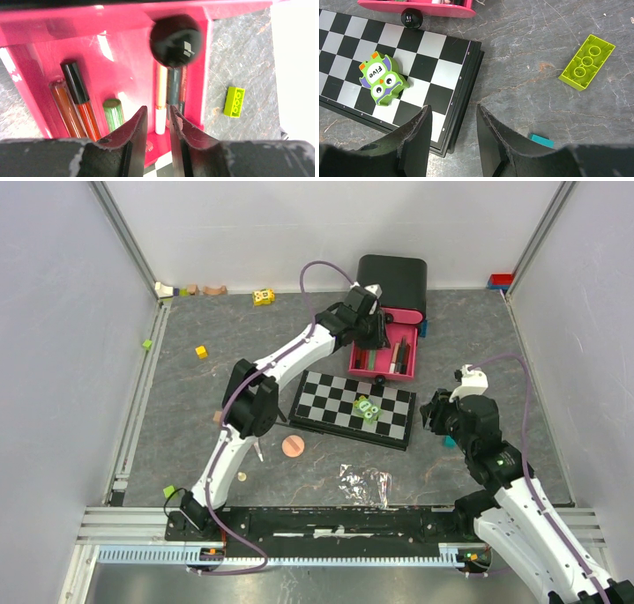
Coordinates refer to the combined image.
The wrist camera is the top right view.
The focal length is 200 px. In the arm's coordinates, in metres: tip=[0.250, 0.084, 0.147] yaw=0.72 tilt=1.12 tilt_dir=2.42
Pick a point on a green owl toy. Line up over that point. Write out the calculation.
Green owl toy: pixel (380, 78)
Where the gripper would land: (479, 119)
Offset right in the picture ≈ -0.126 m
Offset up in the picture ≈ 0.055 m
Picture right, in the arm's axes = (cos(yaw), sin(yaw)) = (cos(0.72), sin(0.72)) = (0.752, 0.659)
Picture up, in the arm's axes = (-sin(yaw), cos(yaw)) = (-0.659, 0.752)
Move = offset right · picture right + offset up · picture up = -0.126 · (0.752, 0.659) + 0.055 · (-0.659, 0.752) = (-0.131, -0.042) m
New position = tip + move = (0.250, 0.084) + (-0.131, -0.042) = (0.119, 0.042) m
Length of the move = √((-0.131)² + (-0.042)²) = 0.138 m
Already lined up (within 0.02 m)? 0.138 ≥ 0.02, so no
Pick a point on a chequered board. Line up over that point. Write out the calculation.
Chequered board: pixel (437, 69)
Where the gripper would land: (479, 119)
Offset right in the picture ≈ -0.051 m
Offset up in the picture ≈ 0.068 m
Picture right, in the arm's axes = (cos(yaw), sin(yaw)) = (cos(0.72), sin(0.72)) = (0.752, 0.659)
Picture up, in the arm's axes = (-sin(yaw), cos(yaw)) = (-0.659, 0.752)
Move = offset right · picture right + offset up · picture up = -0.051 · (0.752, 0.659) + 0.068 · (-0.659, 0.752) = (-0.083, 0.018) m
New position = tip + move = (0.250, 0.084) + (-0.083, 0.018) = (0.167, 0.102) m
Length of the move = √((-0.083)² + 0.018²) = 0.085 m
Already lined up (within 0.02 m)? 0.085 ≥ 0.02, so no
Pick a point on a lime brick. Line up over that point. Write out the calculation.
Lime brick: pixel (587, 61)
Where the gripper would land: (479, 119)
Offset right in the picture ≈ 0.141 m
Offset up in the picture ≈ 0.069 m
Picture right, in the arm's axes = (cos(yaw), sin(yaw)) = (cos(0.72), sin(0.72)) = (0.752, 0.659)
Picture up, in the arm's axes = (-sin(yaw), cos(yaw)) = (-0.659, 0.752)
Move = offset right · picture right + offset up · picture up = 0.141 · (0.752, 0.659) + 0.069 · (-0.659, 0.752) = (0.061, 0.145) m
New position = tip + move = (0.250, 0.084) + (0.061, 0.145) = (0.311, 0.229) m
Length of the move = √(0.061² + 0.145²) = 0.157 m
Already lined up (within 0.02 m)? 0.157 ≥ 0.02, so no
